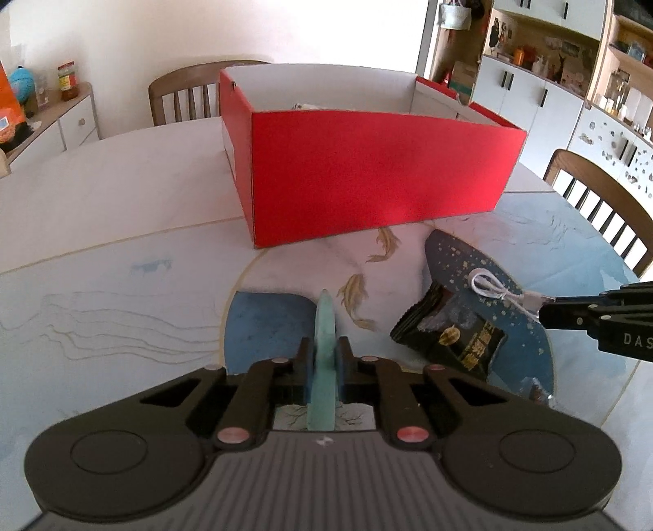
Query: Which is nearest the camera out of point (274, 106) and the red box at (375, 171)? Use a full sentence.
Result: Of the two, point (274, 106) and the red box at (375, 171), the one nearest the camera is the red box at (375, 171).
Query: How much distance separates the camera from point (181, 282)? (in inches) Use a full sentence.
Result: The camera sees point (181, 282) at a depth of 8.2in.
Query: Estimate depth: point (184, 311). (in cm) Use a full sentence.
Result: Point (184, 311) sits 19.0cm from the camera.
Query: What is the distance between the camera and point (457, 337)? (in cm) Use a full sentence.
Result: Point (457, 337) has a depth from the camera of 15.9cm.
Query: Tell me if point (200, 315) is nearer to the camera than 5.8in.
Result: No.
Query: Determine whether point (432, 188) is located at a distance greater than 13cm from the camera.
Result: Yes.
